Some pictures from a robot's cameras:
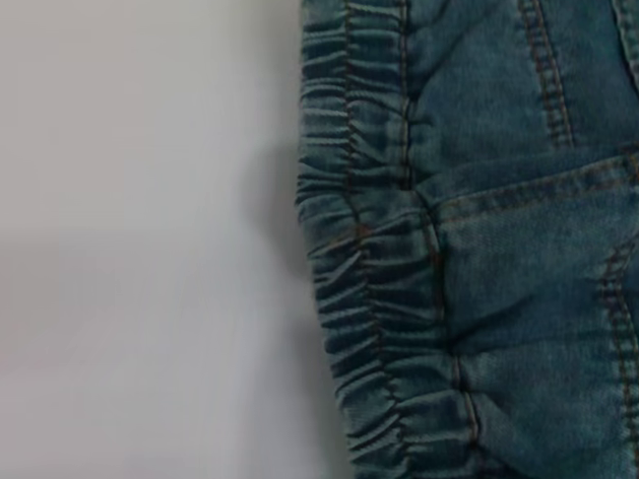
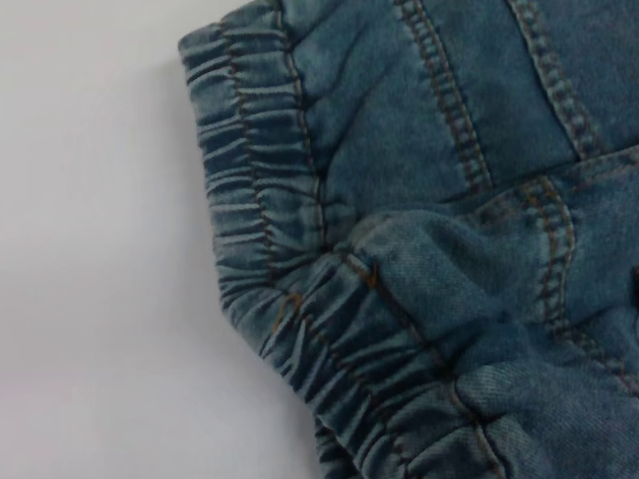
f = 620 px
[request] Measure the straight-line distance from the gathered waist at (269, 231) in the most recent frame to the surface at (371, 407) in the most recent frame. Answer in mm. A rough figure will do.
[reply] 74
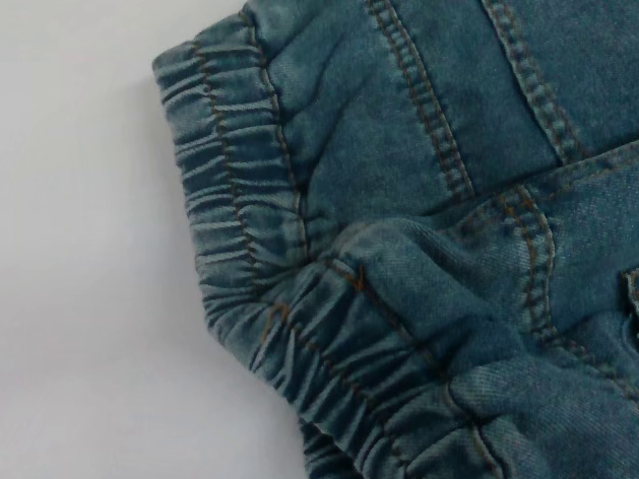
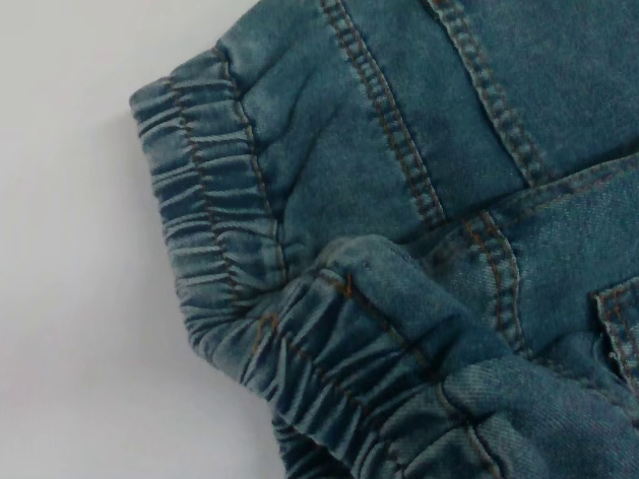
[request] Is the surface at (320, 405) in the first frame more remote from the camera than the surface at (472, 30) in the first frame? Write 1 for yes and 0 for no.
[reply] 0
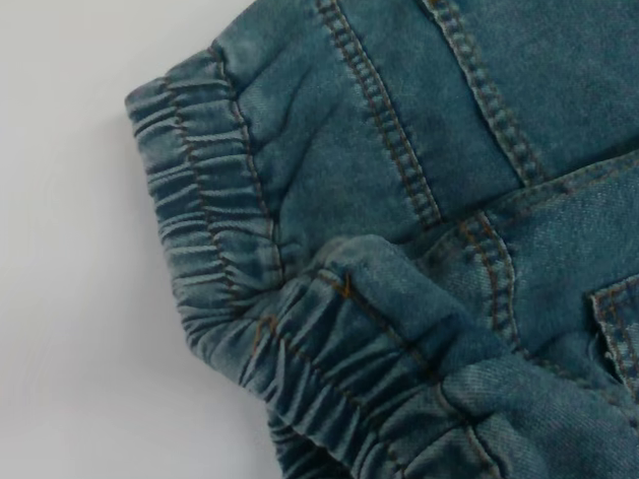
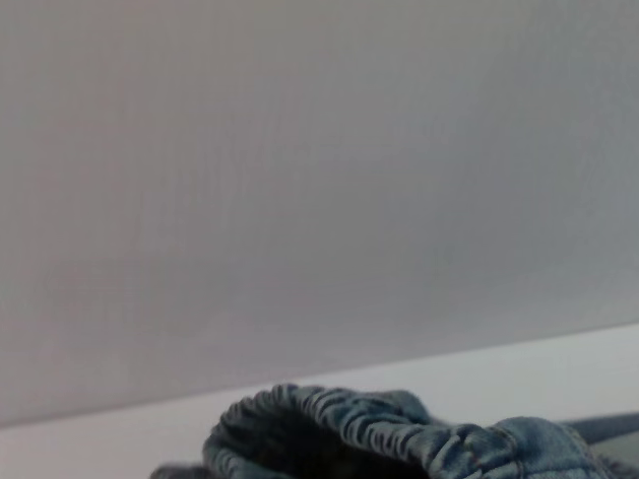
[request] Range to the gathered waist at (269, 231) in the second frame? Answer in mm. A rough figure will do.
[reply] 233
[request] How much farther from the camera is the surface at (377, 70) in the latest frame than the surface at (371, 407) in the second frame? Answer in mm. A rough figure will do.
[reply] 110
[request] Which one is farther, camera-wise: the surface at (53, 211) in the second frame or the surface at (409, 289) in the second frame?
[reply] surface at (53, 211) in the second frame
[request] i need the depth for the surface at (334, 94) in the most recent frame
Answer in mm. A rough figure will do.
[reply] 315
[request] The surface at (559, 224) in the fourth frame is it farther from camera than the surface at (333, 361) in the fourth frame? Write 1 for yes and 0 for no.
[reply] 1
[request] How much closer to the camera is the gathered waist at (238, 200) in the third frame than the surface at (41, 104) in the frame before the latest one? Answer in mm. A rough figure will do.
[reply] 36
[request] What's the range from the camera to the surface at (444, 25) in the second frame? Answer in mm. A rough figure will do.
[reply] 244
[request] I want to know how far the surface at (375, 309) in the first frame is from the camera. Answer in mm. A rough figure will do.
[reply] 215
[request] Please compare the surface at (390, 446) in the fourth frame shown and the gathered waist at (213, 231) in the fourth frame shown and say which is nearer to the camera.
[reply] surface at (390, 446) in the fourth frame shown
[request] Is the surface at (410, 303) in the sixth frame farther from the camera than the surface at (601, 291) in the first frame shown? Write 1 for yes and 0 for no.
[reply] 1
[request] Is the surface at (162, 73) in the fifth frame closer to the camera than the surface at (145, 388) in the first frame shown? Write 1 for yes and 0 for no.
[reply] 0
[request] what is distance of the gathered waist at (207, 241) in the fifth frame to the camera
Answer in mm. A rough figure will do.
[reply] 240
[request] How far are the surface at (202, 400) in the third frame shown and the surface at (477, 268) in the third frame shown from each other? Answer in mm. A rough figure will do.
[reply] 110
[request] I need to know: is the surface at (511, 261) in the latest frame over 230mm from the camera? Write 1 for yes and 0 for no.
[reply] 1
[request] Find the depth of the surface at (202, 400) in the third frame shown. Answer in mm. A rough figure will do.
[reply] 228
